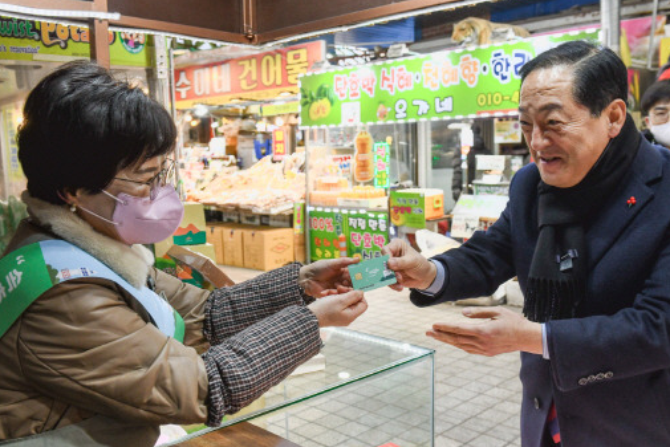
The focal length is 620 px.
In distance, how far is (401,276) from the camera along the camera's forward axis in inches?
71.8

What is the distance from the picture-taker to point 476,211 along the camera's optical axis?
264 inches

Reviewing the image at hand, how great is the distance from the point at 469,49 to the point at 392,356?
5062mm

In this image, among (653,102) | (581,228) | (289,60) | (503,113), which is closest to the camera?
(581,228)

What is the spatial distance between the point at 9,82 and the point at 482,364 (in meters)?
3.83

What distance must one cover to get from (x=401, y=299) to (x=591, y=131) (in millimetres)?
5909

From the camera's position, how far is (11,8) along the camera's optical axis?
208 centimetres

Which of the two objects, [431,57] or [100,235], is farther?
[431,57]

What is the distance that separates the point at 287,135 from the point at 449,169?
12.1ft

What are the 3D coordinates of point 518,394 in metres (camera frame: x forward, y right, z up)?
(4.25, 1.27, -1.19)

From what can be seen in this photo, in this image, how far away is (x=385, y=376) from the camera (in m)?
1.99

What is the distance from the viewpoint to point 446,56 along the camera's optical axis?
263 inches

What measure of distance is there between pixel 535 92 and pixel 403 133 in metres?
6.78

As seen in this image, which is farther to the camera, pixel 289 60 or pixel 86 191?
pixel 289 60

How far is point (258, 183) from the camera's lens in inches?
381

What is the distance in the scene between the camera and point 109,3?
7.80 feet

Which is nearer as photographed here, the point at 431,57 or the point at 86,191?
the point at 86,191

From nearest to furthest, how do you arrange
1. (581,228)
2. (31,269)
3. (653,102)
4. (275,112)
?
(31,269)
(581,228)
(653,102)
(275,112)

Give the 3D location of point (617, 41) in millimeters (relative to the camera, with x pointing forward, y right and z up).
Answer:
(5862, 2682, 1724)

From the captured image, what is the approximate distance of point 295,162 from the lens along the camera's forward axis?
984cm

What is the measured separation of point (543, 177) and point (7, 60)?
302cm

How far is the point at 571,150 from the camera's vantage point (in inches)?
57.0

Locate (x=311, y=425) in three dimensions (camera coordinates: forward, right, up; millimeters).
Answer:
(2114, -82, -696)
